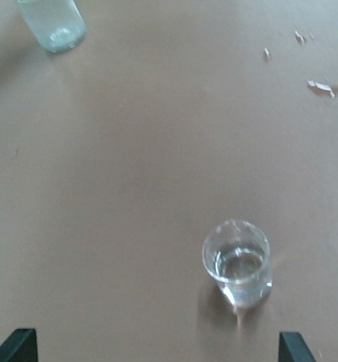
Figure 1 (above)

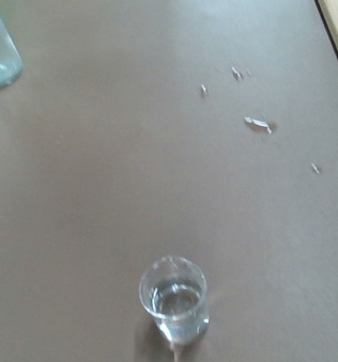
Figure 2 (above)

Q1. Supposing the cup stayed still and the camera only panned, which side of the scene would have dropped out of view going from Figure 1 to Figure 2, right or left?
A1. left

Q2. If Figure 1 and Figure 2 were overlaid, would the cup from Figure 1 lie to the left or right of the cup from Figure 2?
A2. right

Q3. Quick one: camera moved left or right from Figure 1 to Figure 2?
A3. right

